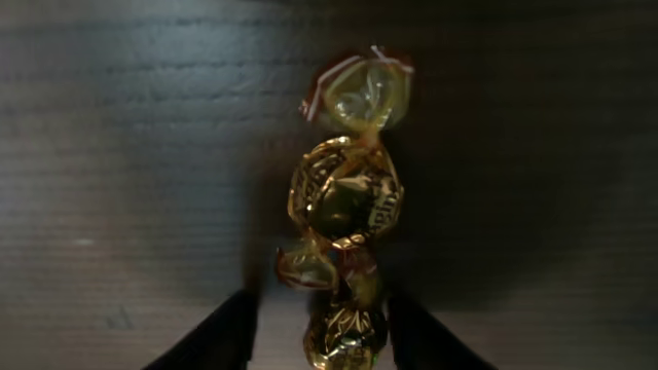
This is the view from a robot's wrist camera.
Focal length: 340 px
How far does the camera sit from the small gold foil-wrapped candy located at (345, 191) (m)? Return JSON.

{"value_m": 0.067}

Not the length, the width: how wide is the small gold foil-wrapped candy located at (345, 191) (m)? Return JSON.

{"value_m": 0.023}

